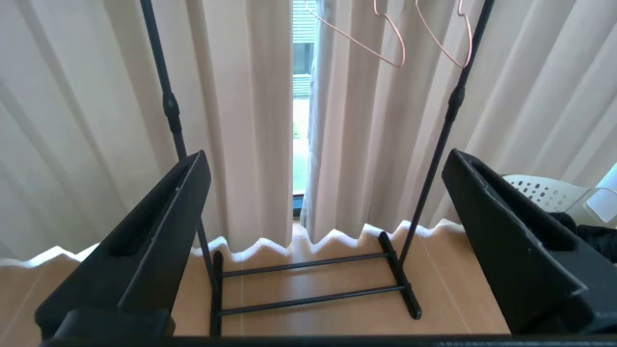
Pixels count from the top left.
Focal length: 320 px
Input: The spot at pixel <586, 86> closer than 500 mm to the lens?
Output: no
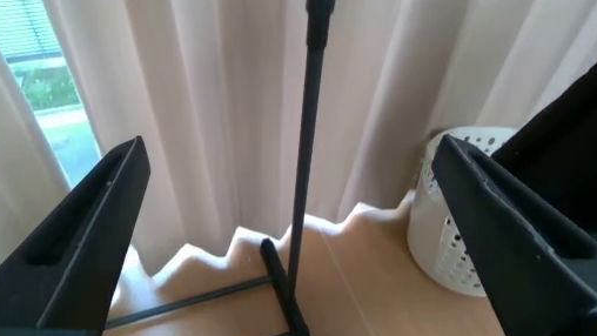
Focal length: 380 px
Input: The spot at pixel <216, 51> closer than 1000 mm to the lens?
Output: yes
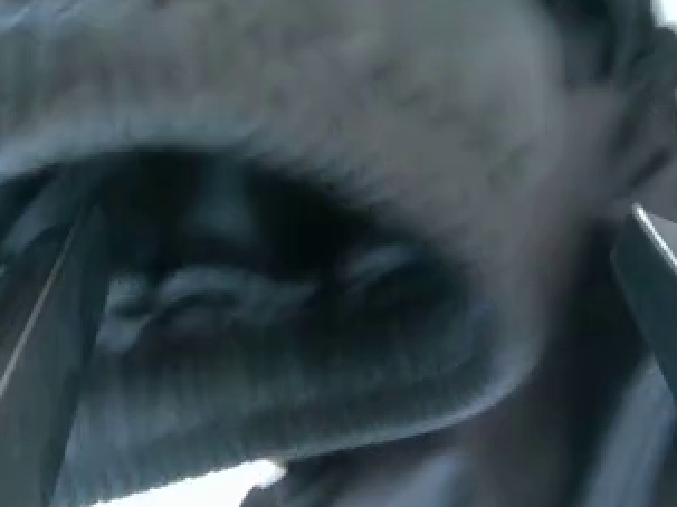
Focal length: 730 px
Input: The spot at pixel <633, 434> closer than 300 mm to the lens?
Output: yes
